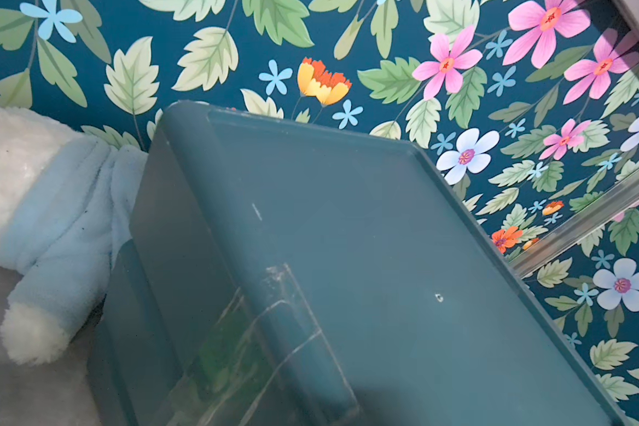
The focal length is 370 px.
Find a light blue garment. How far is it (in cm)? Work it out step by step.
Location: (64, 234)
Edges: (31, 305), (115, 149)
Size in the image = sqrt((115 - 31)^2 + (305 - 149)^2) = 177 px
True size: about 12.3 cm
Depth = focal length * true size / size in the image = 370 * 12.3 / 177 = 25.7 cm
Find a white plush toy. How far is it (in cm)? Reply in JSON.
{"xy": [10, 189], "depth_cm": 23.8}
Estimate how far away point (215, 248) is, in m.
0.12
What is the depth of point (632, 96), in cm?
49.7
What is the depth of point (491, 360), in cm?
17.1
